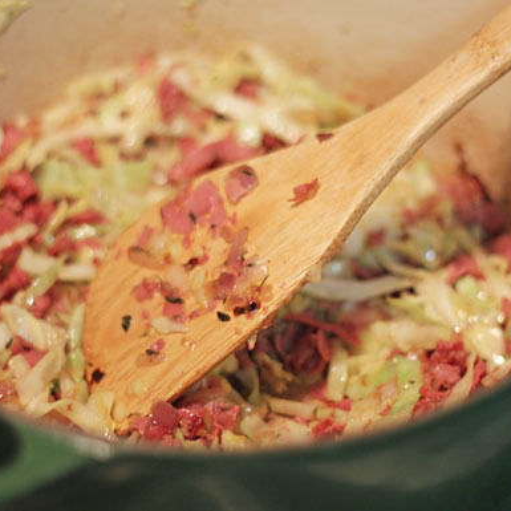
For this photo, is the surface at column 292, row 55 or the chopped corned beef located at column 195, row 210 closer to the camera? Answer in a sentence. From the camera's viewpoint, the closer of the surface at column 292, row 55 and the chopped corned beef located at column 195, row 210 is the chopped corned beef located at column 195, row 210.
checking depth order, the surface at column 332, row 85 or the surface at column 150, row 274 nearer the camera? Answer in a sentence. Comparing how far the surface at column 332, row 85 and the surface at column 150, row 274 are from the camera, the nearer is the surface at column 150, row 274.
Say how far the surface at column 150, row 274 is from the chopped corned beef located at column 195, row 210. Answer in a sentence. Taking depth into account, the surface at column 150, row 274 and the chopped corned beef located at column 195, row 210 are 1 inch apart.
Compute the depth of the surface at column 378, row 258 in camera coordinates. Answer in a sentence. The surface at column 378, row 258 lies at roughly 15 inches from the camera.
